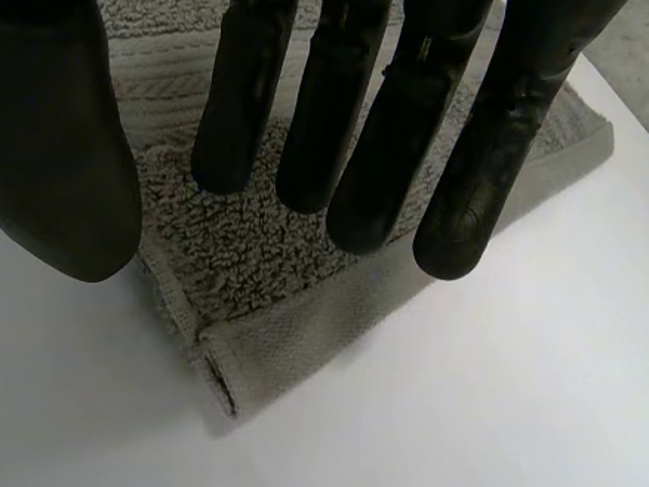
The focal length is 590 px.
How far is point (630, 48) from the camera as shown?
1.781 feet

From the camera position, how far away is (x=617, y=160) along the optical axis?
0.461 meters

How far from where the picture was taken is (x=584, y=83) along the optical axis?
0.517m

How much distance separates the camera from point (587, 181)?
408 mm

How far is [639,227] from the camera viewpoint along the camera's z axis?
1.371 ft
